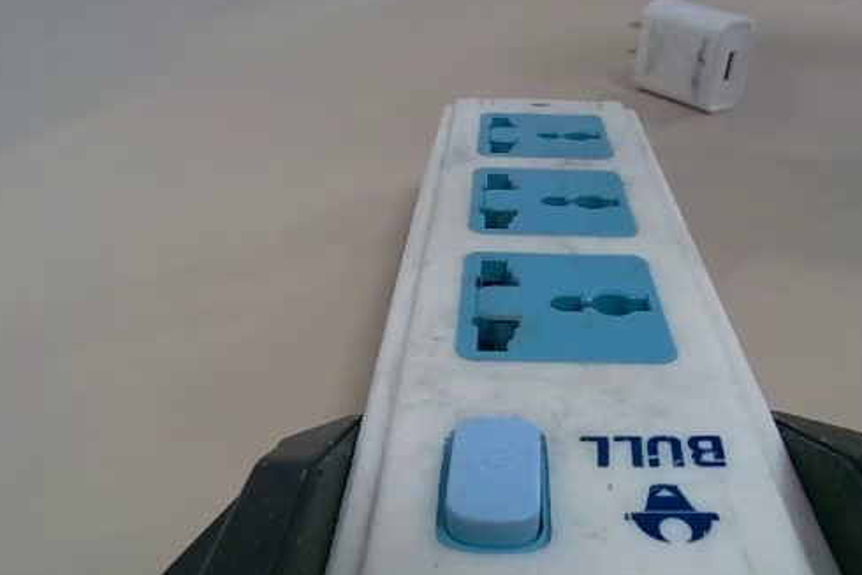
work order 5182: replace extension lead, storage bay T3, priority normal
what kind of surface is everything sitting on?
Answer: a plain, smooth beige surface
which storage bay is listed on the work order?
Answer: bay T3
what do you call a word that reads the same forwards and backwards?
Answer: it's called a palindrome.
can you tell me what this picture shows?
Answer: a white power strip with blue sockets sits between two dark gripper fingers, with a small white charger in the background.
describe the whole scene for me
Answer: a white bull power strip with three light blue socket panels and a blue switch runs away from the camera, with dark gripper fingers on either side of its near end. a white plug-in charger lies beyond it at the upper right. the rest of the view is a plain beige surface.
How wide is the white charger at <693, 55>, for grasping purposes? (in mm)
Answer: approx. 46 mm
